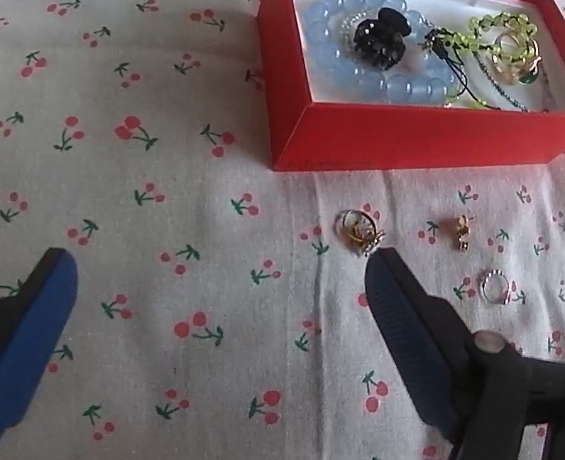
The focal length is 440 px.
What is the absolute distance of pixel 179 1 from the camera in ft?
0.657

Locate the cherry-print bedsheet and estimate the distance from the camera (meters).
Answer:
[23,48], 0.175 meters

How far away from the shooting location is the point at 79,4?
0.618 feet

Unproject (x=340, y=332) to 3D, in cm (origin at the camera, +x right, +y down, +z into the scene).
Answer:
(2.5, 4.3, 17.8)

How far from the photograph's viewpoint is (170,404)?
0.155 m

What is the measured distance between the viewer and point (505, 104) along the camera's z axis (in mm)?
191

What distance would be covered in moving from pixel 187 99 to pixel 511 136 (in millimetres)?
155

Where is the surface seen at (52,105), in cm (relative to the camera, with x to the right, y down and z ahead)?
(-10.3, -5.3, 17.0)

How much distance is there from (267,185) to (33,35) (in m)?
0.141

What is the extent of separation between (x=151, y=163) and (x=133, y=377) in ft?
0.288

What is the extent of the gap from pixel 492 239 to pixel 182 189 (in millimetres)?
154

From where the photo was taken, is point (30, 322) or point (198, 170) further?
point (198, 170)

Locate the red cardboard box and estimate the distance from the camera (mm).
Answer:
[436, 137], 176 mm

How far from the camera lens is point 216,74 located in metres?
0.194

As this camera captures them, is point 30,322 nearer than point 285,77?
Yes

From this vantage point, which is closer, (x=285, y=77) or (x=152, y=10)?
(x=285, y=77)

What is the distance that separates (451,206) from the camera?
8.19 inches

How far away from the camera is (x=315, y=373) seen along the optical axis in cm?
17.0

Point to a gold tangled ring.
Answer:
(360, 230)

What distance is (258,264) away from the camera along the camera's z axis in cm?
17.6
